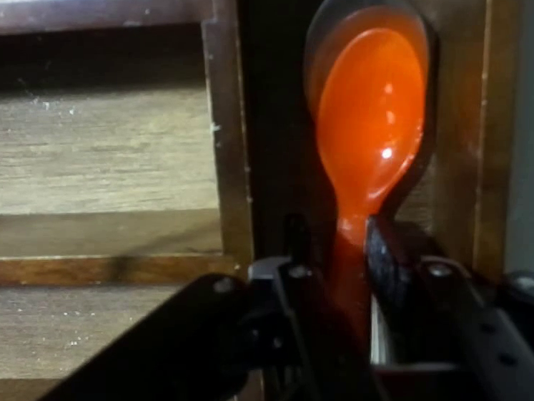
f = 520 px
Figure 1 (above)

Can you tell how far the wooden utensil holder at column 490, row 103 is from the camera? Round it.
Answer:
The depth is 13 cm.
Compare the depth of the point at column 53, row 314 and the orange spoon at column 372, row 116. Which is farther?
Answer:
The point at column 53, row 314 is the more distant one.
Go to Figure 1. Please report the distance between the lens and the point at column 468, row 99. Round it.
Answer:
14 cm, roughly.
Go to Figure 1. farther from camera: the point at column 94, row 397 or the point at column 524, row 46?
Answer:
The point at column 524, row 46 sits farther back.
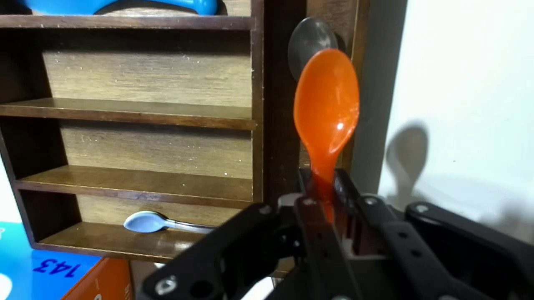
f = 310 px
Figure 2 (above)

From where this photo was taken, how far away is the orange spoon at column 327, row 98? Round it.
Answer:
About 16 cm from the camera.
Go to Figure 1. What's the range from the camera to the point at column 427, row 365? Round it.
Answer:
Close to 10 cm.
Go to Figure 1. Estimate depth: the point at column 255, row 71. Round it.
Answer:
The depth is 18 cm.
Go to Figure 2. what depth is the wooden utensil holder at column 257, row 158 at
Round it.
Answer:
Depth: 24 cm.
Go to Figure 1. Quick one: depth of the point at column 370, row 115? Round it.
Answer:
16 cm or so.
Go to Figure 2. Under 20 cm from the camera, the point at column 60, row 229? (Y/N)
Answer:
N.
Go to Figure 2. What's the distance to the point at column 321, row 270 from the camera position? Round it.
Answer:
I'd estimate 8 cm.
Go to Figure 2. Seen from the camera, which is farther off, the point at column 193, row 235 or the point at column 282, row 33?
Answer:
The farther one is the point at column 193, row 235.
